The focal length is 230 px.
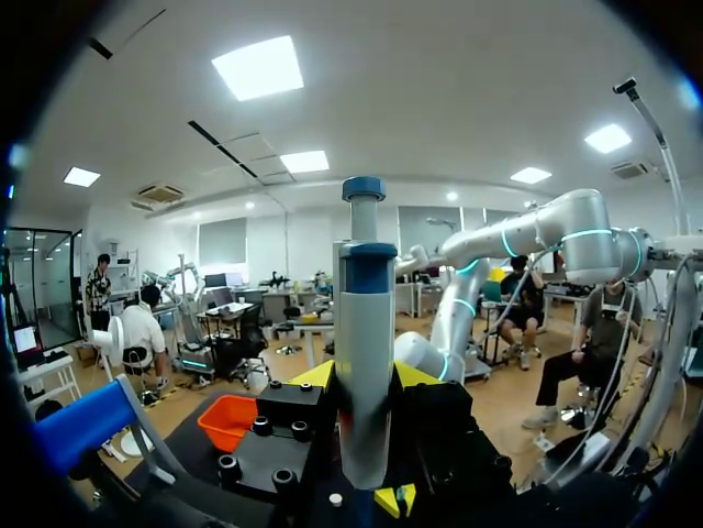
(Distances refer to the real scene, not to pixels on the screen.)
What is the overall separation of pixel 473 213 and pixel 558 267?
2.801m

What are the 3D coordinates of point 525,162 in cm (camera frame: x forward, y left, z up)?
(256.5, -244.9, 170.0)

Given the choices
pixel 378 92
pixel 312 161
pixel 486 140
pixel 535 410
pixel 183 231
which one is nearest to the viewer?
pixel 535 410

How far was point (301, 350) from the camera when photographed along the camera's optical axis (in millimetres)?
3118

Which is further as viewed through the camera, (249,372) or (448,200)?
(448,200)

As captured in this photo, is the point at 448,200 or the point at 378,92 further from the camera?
the point at 448,200

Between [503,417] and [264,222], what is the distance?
558.6cm

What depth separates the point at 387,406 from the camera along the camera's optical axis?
8.6 centimetres

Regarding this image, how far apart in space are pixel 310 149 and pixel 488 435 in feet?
11.107

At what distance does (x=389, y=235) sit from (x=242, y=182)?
10.897 ft

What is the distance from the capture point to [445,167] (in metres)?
3.223

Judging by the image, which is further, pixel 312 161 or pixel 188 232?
pixel 188 232

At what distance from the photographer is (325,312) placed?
6.324 feet

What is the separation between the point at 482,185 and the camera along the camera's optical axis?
3711 mm

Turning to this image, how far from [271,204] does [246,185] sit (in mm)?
941

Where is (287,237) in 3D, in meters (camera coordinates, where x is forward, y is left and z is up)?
(5.096, 1.717, 0.876)

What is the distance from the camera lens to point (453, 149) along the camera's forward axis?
8.451 feet

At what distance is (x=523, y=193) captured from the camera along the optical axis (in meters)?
3.735

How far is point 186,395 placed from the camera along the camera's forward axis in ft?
5.206

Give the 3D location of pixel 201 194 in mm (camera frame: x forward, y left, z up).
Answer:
(3315, 2923, 1477)

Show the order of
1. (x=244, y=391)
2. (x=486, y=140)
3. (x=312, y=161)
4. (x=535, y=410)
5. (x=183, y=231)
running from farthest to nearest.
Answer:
(x=183, y=231) > (x=312, y=161) > (x=486, y=140) > (x=244, y=391) > (x=535, y=410)

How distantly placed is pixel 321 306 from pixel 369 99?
2.079 metres

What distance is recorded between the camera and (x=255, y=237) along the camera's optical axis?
5.061 m
